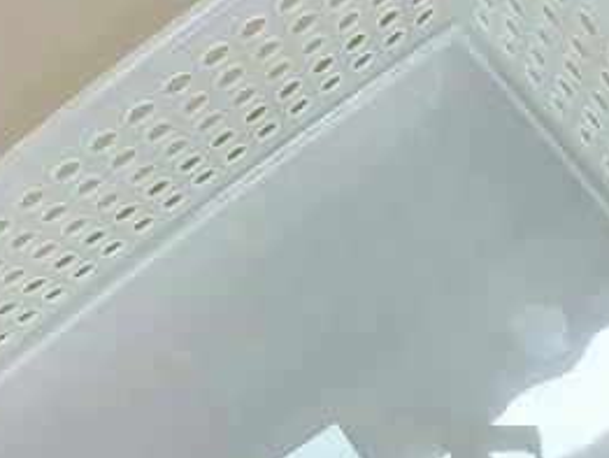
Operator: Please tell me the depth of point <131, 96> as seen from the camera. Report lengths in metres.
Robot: 0.198 metres
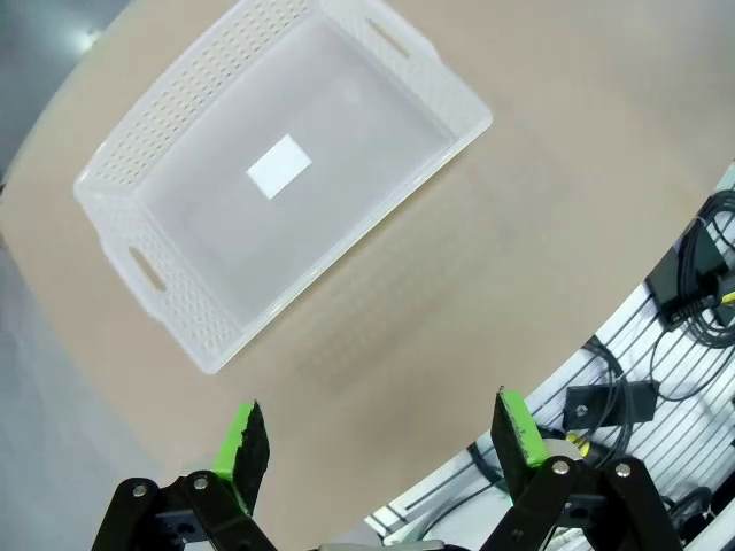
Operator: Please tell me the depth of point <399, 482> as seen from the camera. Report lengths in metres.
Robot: 0.376 metres
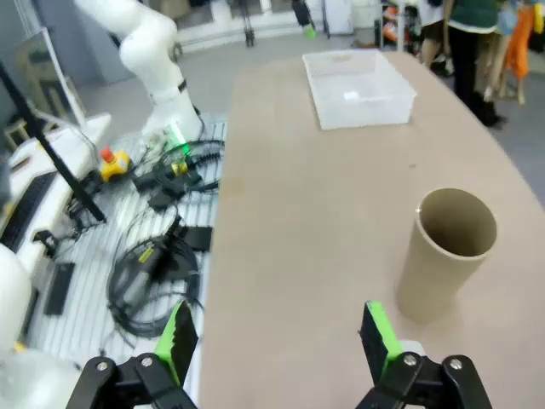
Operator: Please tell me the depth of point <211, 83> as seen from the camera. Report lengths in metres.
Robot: 2.881 metres
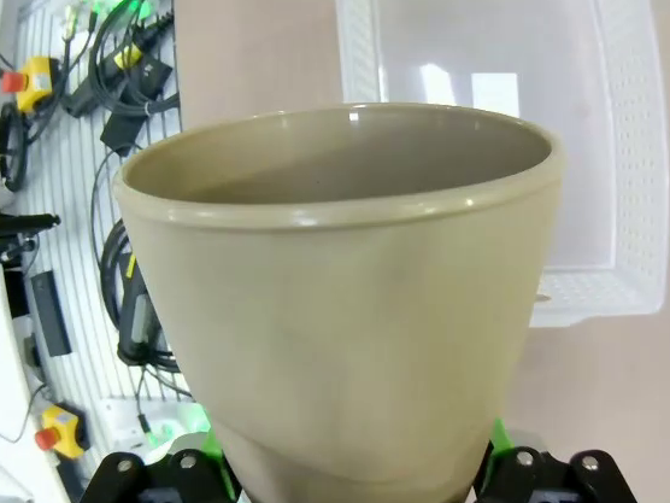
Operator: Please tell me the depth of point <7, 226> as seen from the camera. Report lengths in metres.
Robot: 0.461 metres
